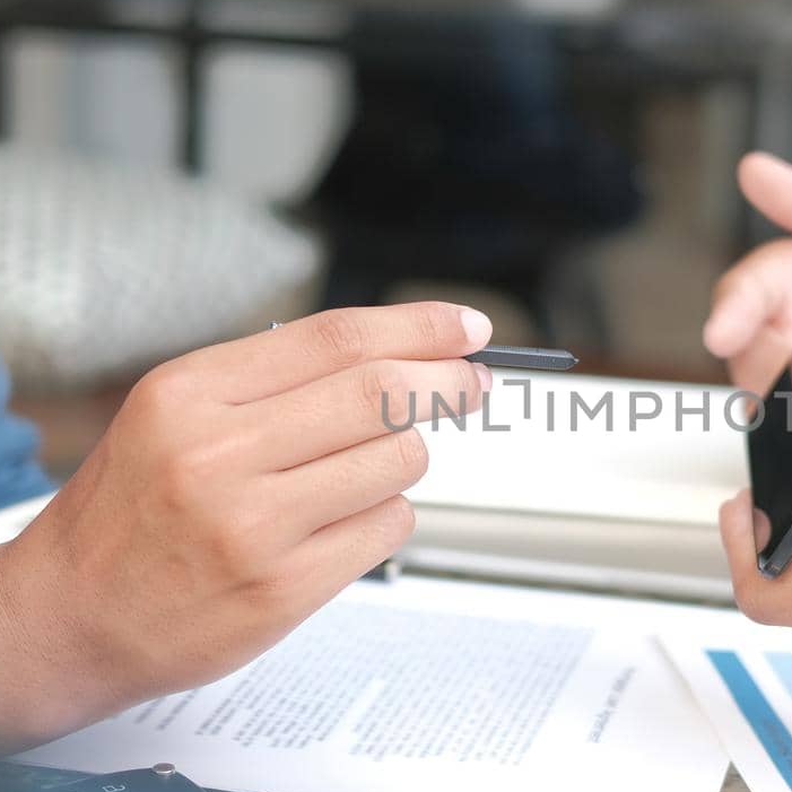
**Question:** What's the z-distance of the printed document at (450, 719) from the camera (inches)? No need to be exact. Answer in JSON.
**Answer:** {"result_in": 33}

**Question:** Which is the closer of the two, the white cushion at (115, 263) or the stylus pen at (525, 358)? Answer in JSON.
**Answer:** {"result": "stylus pen"}

